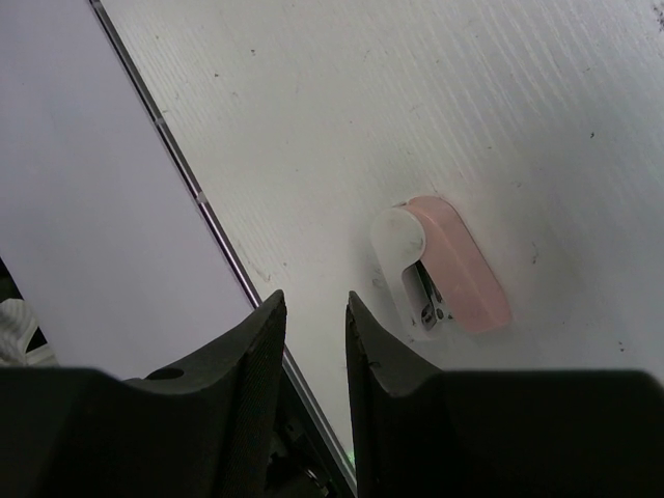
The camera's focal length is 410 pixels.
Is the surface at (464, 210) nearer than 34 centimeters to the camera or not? Yes.
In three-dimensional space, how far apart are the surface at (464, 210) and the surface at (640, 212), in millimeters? 63 millimeters.
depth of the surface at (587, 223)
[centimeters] 15.1 centimeters.
